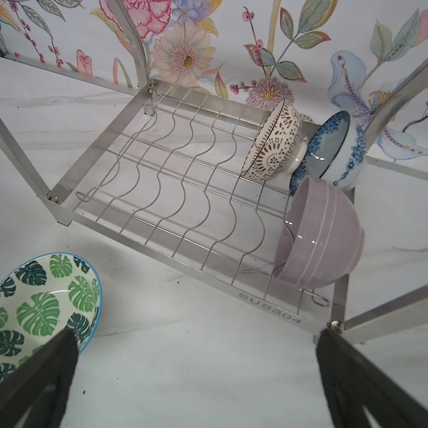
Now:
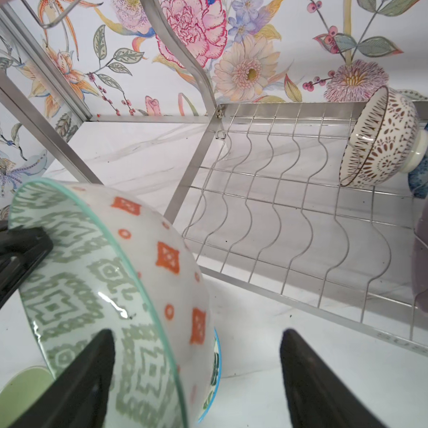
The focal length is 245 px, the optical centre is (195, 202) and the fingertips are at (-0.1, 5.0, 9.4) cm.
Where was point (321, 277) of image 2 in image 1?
[207, 247]
